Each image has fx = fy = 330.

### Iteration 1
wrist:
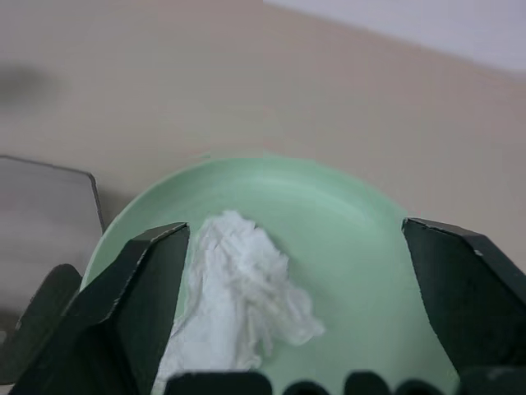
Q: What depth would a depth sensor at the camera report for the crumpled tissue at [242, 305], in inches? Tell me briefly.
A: About 6.5 in.

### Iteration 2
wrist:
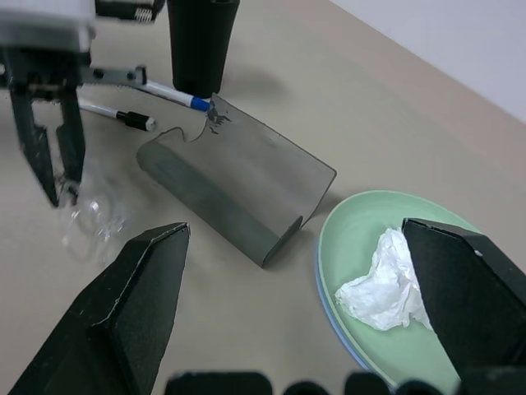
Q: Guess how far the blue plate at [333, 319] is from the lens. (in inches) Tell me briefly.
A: Its depth is about 8.7 in.

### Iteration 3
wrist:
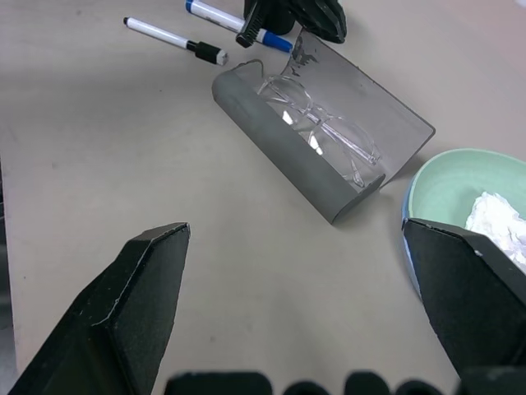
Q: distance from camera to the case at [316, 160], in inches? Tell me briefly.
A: About 9.0 in.
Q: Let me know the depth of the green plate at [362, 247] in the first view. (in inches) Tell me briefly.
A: Close to 8.3 in.
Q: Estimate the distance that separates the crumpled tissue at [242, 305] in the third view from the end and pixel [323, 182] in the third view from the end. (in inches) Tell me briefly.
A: It's about 4.3 in.
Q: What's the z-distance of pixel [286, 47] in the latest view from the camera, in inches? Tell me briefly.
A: 13.6 in or so.
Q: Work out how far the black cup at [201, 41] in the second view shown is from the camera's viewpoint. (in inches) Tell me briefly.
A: 13.5 in, roughly.
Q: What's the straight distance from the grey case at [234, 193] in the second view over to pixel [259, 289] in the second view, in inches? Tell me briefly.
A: It comes to 3.3 in.
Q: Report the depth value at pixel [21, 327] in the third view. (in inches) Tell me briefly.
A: Its depth is about 6.5 in.
